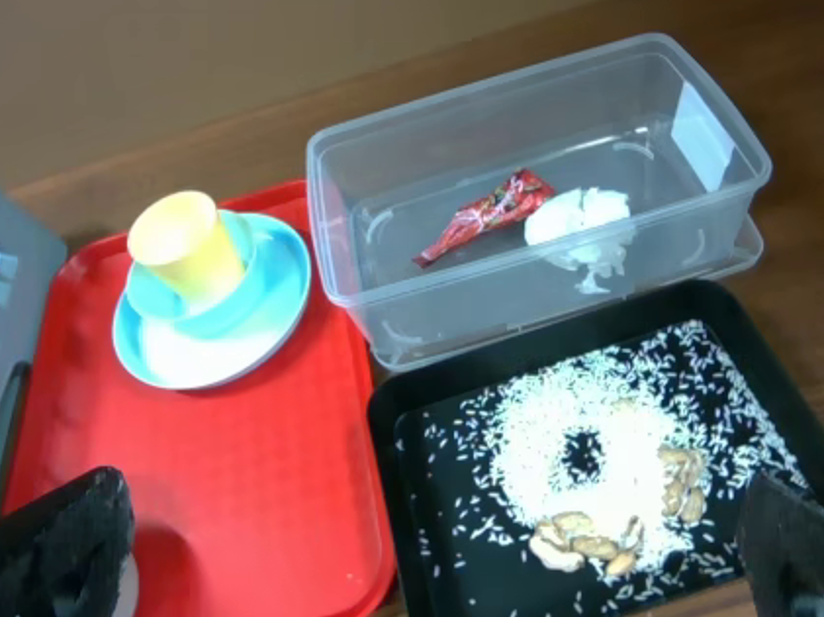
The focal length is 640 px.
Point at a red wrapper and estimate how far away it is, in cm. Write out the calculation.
Location: (525, 190)
Edge pixels: (418, 262), (542, 181)
Span in the image = sqrt((542 - 418)^2 + (262 - 181)^2) = 148 px
Actual span ≈ 13.0 cm
Depth = focal length * actual span / span in the image = 640 * 13.0 / 148 = 56.2 cm
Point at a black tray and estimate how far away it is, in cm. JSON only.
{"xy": [503, 582], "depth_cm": 39.5}
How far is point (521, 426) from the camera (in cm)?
45.2
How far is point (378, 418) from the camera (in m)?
0.455
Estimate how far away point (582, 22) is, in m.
0.713
